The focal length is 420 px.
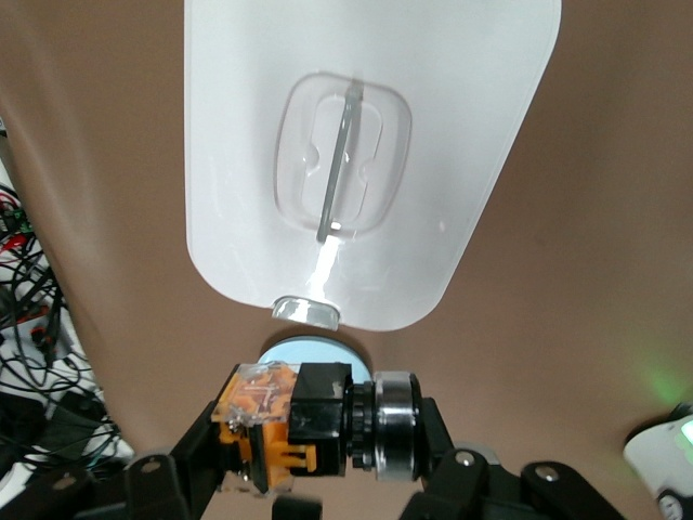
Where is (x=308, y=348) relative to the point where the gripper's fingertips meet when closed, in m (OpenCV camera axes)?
(-0.052, 0.074, 0.486)

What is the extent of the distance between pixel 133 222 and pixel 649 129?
0.615 m

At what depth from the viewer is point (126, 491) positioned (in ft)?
0.335

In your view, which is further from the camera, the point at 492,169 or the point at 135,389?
the point at 135,389

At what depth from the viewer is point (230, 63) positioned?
285 millimetres

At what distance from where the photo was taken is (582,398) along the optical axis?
2.257 feet

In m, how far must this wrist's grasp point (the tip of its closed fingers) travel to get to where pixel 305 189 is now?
0.210

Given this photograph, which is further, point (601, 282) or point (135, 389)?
point (135, 389)

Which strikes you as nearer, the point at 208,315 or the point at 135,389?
the point at 208,315

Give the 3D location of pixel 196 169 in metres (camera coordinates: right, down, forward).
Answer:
(-0.121, -0.073, 0.331)

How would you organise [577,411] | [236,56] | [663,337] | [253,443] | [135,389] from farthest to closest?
[135,389]
[577,411]
[663,337]
[236,56]
[253,443]

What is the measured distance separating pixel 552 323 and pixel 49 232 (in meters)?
0.717

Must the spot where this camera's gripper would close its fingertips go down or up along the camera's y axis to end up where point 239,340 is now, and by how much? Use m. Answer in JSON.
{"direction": "down", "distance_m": 0.066}

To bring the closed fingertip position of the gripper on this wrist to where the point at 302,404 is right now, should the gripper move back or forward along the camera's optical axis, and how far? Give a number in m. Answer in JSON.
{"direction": "back", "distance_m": 0.037}

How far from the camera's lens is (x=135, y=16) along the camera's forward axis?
410 mm

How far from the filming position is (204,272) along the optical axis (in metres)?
0.391

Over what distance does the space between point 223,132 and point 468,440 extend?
0.710 m

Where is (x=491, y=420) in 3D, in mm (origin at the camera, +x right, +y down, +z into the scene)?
(253, 283, 742)

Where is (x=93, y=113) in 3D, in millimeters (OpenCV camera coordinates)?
(-286, -167, 466)

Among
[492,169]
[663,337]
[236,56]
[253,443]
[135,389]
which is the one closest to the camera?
[253,443]

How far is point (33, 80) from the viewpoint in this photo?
450mm

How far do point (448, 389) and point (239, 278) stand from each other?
0.453 meters

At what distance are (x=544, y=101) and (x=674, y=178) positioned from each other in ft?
0.592

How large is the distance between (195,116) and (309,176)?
0.307 feet

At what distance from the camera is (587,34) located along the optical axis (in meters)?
0.391

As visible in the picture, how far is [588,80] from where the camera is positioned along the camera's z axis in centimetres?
41.3

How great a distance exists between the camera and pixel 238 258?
0.378 m
